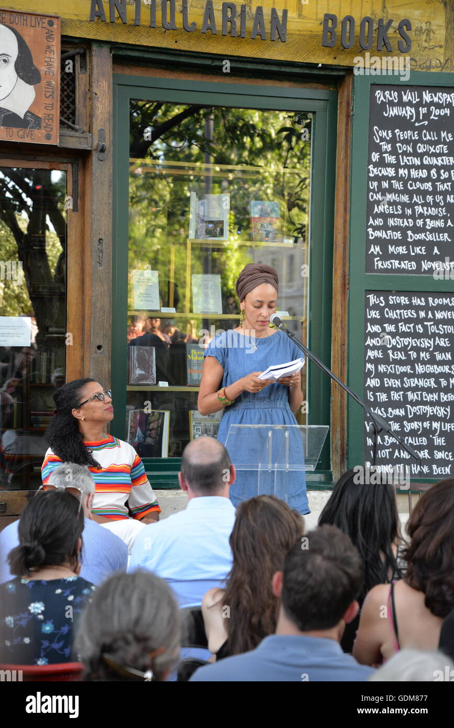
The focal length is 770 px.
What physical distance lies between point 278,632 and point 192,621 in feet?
2.06

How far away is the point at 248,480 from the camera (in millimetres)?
3791

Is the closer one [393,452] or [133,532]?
[133,532]

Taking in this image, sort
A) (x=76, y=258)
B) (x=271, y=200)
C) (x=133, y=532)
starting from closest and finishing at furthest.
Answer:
(x=133, y=532) → (x=76, y=258) → (x=271, y=200)

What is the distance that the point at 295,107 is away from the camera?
4.91 m

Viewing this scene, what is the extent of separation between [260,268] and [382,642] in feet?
6.98

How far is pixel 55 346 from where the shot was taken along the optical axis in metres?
4.66

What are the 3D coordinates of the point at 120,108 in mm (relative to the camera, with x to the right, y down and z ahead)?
(-645, -1543, 4644)

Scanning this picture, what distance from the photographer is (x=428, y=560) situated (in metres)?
2.25

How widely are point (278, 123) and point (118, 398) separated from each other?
2.13 m

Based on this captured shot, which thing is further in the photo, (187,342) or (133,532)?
(187,342)

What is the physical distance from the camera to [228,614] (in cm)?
225

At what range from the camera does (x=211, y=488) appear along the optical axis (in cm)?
280

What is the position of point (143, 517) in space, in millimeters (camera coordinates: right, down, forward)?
(-447, 822, 4101)

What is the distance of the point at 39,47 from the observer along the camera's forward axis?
14.0 feet

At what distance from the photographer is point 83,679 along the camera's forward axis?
64.7 inches

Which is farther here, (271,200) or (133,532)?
(271,200)

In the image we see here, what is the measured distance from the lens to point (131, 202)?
16.2ft

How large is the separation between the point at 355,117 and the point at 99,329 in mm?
2042

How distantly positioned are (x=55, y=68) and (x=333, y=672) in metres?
3.70

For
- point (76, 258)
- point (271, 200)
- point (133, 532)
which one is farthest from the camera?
point (271, 200)

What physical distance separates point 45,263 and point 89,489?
1869 millimetres

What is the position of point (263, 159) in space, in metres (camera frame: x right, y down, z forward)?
(0.26, -1.48, 5.55)
